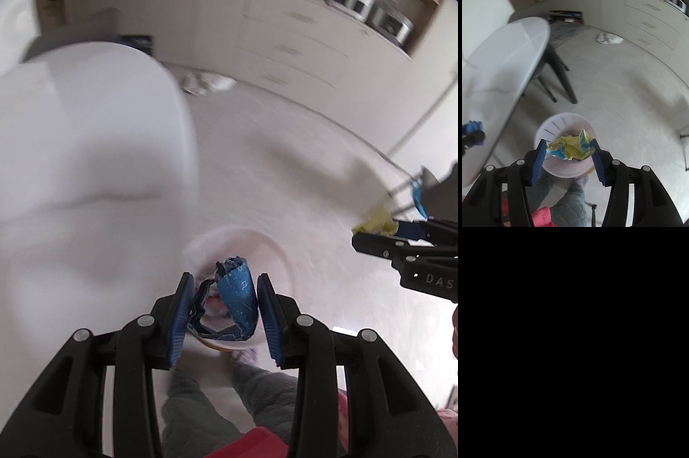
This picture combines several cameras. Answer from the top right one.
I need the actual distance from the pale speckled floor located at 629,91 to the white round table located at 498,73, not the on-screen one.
Around 1053 mm.
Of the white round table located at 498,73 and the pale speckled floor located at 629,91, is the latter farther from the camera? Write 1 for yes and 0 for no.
1
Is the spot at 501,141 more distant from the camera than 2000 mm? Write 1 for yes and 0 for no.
0
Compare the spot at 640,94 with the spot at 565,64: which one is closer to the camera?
The spot at 640,94.
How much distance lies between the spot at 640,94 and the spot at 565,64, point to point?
Around 889 mm.
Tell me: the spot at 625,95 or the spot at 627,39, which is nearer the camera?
The spot at 625,95.
